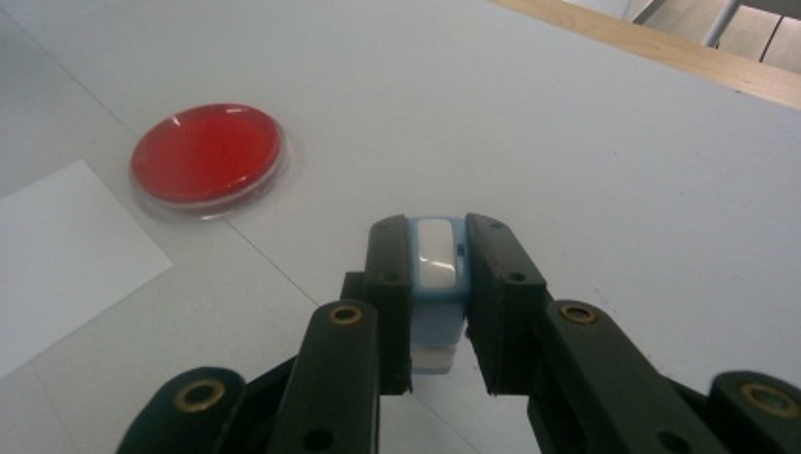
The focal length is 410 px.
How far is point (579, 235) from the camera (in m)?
0.200
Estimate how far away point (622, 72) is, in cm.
29.1
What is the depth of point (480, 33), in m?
0.327
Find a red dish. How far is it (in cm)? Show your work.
Pixel: (206, 154)
Opposite edges: (144, 190), (275, 121)
Apparent size = sqrt((275 - 144)^2 + (190 - 121)^2) = 148 px
Physical size: about 7.5 cm
Distance from the camera = focal length * physical size / apparent size = 410 * 7.5 / 148 = 20.8 cm
